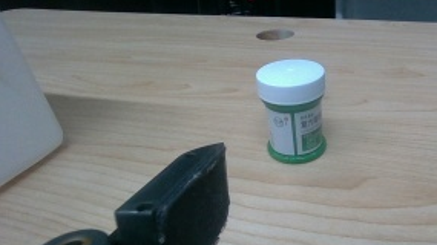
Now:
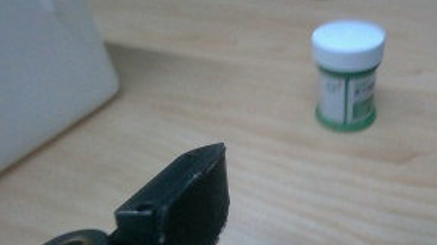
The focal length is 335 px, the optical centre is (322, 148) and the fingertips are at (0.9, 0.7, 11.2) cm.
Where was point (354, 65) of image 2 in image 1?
[297, 99]
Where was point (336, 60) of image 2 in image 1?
[280, 95]
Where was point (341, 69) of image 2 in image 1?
[285, 103]
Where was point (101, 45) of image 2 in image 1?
[42, 96]
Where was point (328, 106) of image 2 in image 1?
[278, 140]
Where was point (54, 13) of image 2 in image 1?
out of view
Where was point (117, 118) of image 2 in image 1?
[61, 171]
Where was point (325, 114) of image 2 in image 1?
[276, 147]
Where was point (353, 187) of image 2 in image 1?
[306, 216]
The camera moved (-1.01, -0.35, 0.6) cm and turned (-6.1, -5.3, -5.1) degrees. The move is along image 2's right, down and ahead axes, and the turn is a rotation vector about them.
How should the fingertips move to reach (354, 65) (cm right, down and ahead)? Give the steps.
Match in image 1: (297, 99)
Lens distortion: small
With the camera's turn undone = (297, 99) rotated by (6.1, 5.3, 5.1) degrees = (334, 61)
Disparity in x = 334 - 354 = -20 px
Pixels from centre = 334 - 322 = 12 px
Depth = (focal length · move right - pixels from centre · move ahead) / disparity = (335 · (-1.01) - 12 · 0.6) / (-20) = (-338.35 - 7.2) / (-20) = -345.55 / (-20) = 17.3 cm
Right of the camera = (x - centre x) · depth / focal length = (354 - 322) · 17.3 / 335 = 1.7 cm
Down from the camera = (y - centre y) · depth / focal length = (65 - 148) · 17.3 / 335 = -4.3 cm
Offset = (right, down, depth) - fingertips = (1.7, -4.3, 17.3) - (0.9, 0.7, 11.2) = (0.8, -5.0, 6.1) cm
Between the fingers? no
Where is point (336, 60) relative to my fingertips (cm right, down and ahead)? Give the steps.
Match in image 1: (280, 95)
Lens distortion: small
With the camera's turn undone = (280, 95) rotated by (6.1, 5.3, 5.1) degrees = (317, 56)
Disparity in x = 317 - 336 = -19 px
Pixels from centre = 317 - 322 = -5 px
Depth = (focal length · move right - pixels from centre · move ahead) / disparity = (335 · (-1.01) - (-5) · 0.6) / (-19) = (-338.35 - (-3)) / (-19) = -335.35 / (-19) = 17.7 cm
Right of the camera = (x - centre x) · depth / focal length = (336 - 322) · 17.7 / 335 = 0.7 cm
Down from the camera = (y - centre y) · depth / focal length = (60 - 148) · 17.7 / 335 = -4.6 cm
Offset = (right, down, depth) - fingertips = (0.7, -4.6, 17.7) - (0.9, 0.7, 11.2) = (-0.2, -5.3, 6.5) cm
Between the fingers? no
